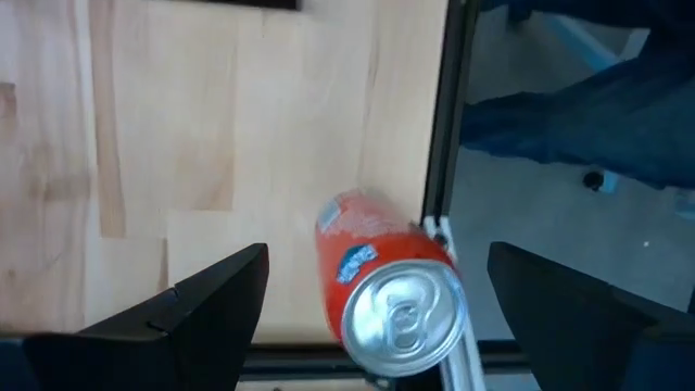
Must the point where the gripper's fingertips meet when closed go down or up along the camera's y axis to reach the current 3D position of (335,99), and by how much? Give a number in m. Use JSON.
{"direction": "up", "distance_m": 0.087}

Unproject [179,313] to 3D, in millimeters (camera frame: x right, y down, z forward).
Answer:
(-31, 21, 64)

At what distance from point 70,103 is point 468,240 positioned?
116.9 centimetres

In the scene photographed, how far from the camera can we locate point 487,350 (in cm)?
29.3

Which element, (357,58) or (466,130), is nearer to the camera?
(357,58)

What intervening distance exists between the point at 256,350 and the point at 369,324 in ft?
0.533

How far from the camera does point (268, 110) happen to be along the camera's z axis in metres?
0.239

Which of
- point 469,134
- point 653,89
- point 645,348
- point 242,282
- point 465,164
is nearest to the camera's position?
point 645,348

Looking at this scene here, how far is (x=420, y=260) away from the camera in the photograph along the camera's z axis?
0.478 ft

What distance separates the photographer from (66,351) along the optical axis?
40 millimetres

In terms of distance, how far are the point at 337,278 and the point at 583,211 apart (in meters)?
1.348

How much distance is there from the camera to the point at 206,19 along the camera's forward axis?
22.1cm

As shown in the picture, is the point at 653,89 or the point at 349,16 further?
the point at 653,89

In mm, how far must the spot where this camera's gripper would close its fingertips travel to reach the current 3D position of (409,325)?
57

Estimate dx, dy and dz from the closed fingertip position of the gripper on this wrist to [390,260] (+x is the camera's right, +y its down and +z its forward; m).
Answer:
(0.007, 0.006, 0.036)

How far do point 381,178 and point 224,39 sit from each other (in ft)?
0.463

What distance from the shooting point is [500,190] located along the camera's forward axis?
1173mm

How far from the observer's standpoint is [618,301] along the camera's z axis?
2.63 inches

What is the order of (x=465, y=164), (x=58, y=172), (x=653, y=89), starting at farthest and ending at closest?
(x=465, y=164) → (x=653, y=89) → (x=58, y=172)

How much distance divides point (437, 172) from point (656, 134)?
53.6cm

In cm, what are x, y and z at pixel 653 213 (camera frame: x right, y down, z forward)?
(109.3, 5.5, 125.3)

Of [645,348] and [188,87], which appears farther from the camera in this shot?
[188,87]

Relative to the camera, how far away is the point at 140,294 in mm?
254

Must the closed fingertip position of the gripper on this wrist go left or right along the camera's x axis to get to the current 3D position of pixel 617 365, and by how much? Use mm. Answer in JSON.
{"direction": "right", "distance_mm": 38}

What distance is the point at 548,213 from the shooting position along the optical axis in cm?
121.5

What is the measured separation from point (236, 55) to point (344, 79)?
7.3 cm

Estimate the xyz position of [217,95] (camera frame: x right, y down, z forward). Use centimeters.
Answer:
(-8.8, -6.8, 23.2)
